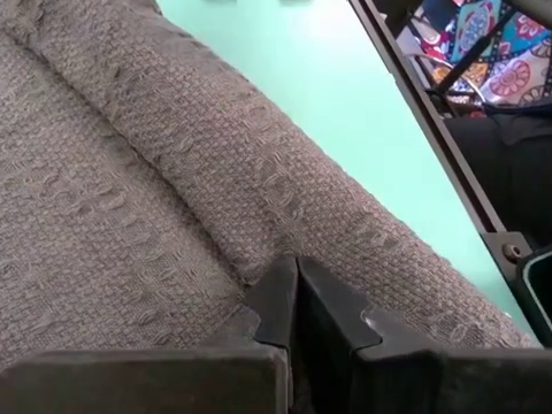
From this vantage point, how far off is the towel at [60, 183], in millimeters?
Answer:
133
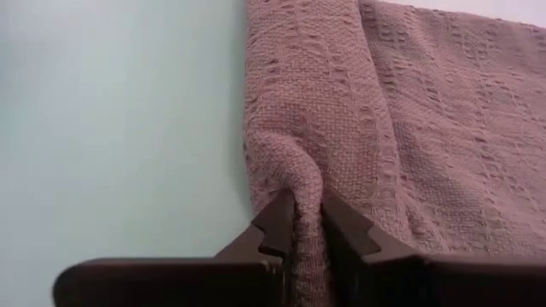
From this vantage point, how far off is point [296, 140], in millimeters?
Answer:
119
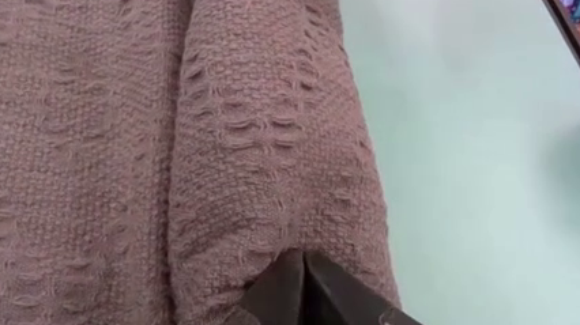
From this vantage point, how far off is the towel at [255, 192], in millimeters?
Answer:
107
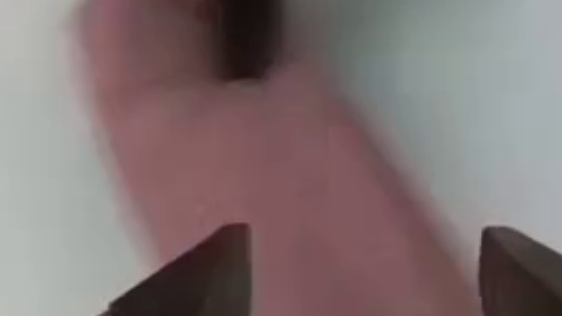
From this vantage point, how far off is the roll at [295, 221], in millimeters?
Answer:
240
